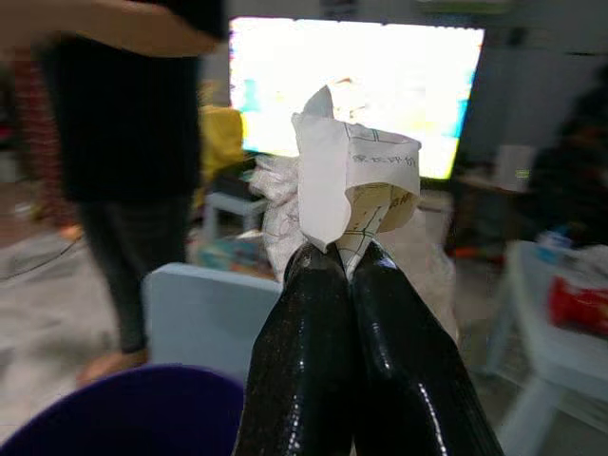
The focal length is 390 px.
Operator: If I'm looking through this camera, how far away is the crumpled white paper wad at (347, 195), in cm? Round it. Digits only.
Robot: 8
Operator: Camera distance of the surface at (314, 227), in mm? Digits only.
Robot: 87
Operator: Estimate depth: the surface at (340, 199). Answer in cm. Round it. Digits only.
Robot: 8
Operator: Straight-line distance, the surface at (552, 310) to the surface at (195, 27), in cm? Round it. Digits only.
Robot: 82
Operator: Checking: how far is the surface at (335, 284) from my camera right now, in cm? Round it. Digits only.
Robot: 7
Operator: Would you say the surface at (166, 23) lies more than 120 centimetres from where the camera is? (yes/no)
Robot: no
